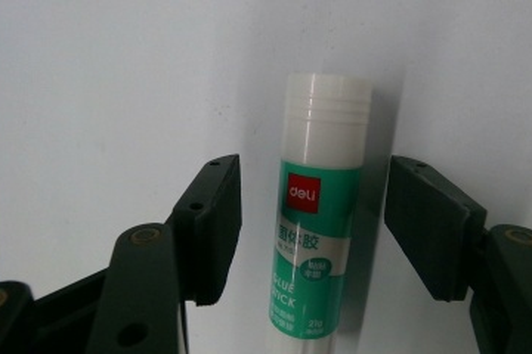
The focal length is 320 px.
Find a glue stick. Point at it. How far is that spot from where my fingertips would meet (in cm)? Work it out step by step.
Where the fingertips would meet: pixel (322, 182), depth ≈ 11.2 cm
Glue stick: pixel (327, 101), depth ≈ 8.7 cm
Forward = object depth - fingertip depth = 8.7 - 11.2 = -2.5 cm
Right of the fingertips ≈ -0.1 cm
Down from the fingertips ≈ -2.3 cm
Distance = √(forward² + right² + down²) = √((-2.5)² + (-0.1)² + (-2.3)²) = 3.4 cm
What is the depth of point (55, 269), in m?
0.208
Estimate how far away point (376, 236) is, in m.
0.113
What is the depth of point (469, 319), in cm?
10.3
